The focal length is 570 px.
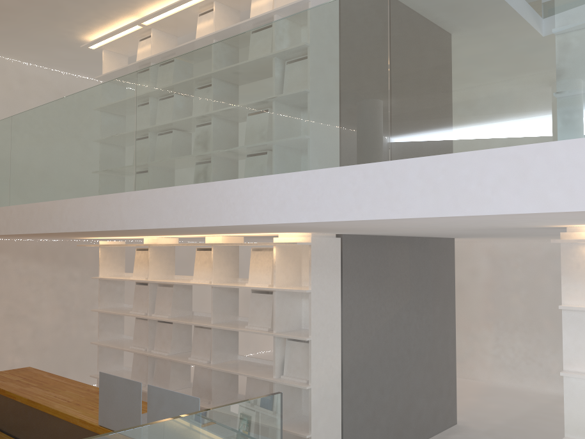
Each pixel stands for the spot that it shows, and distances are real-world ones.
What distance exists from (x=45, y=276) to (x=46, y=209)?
3.09 meters

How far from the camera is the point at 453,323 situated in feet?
18.2

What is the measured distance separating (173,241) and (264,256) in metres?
1.37

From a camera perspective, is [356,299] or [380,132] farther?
[356,299]

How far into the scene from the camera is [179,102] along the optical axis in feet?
10.6

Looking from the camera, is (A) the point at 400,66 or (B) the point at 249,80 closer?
(A) the point at 400,66

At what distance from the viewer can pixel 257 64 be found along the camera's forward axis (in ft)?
9.24

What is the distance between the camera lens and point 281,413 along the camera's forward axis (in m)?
2.64

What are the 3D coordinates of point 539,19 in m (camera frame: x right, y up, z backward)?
(0.84, 0.68, -1.92)

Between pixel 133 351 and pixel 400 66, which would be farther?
pixel 133 351

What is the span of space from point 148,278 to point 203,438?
3.18 m

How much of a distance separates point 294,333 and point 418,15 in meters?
2.53

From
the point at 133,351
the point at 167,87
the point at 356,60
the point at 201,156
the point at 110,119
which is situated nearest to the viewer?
the point at 356,60

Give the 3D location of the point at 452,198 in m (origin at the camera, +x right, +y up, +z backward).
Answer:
(0.56, 0.08, -1.98)

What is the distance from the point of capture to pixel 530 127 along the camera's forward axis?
1919 millimetres

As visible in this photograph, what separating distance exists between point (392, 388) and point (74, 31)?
457 centimetres

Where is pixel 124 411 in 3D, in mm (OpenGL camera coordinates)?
(-991, -1136, -3359)

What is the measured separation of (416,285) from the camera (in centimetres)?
503

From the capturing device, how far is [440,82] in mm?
2151

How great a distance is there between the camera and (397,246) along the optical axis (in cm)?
482

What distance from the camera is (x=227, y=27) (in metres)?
4.55

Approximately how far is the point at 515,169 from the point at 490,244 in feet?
19.1

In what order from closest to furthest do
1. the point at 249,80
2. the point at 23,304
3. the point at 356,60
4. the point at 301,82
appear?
the point at 356,60
the point at 301,82
the point at 249,80
the point at 23,304
